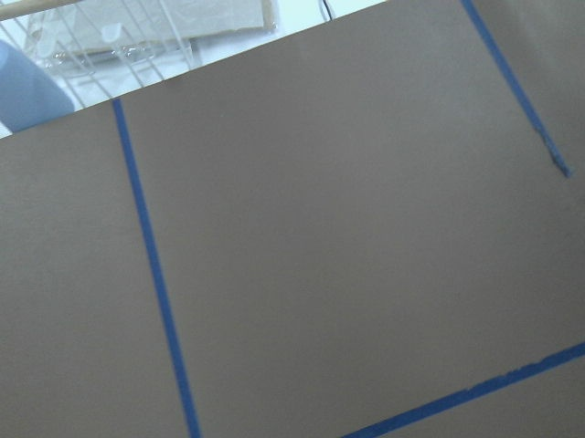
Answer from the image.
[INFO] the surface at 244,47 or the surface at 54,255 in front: the surface at 54,255
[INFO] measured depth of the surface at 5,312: 416mm
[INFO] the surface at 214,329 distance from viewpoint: 398mm
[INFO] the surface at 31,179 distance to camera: 453mm
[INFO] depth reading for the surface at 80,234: 433mm
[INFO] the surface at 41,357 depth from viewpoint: 402mm
